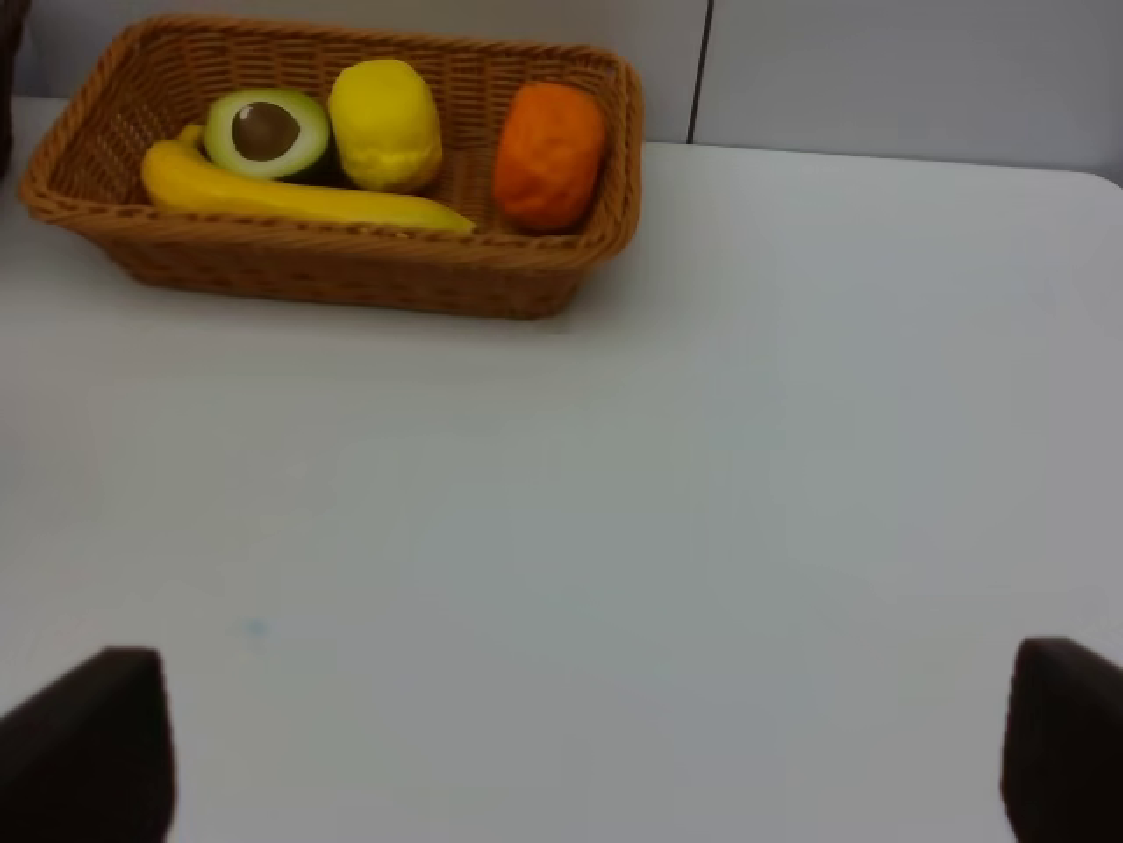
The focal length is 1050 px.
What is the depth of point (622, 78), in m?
0.599
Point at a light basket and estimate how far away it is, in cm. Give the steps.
Pixel: (336, 283)
Edge pixels: (41, 141), (641, 190)
Size in pixels = sqrt((641 - 41)^2 + (190 - 141)^2) = 602 px
Physical size ≈ 29.5 cm
Distance from the camera = focal length * physical size / size in pixels = 1050 * 29.5 / 602 = 51.5 cm
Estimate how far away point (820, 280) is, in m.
0.594
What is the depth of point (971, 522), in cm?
47.9
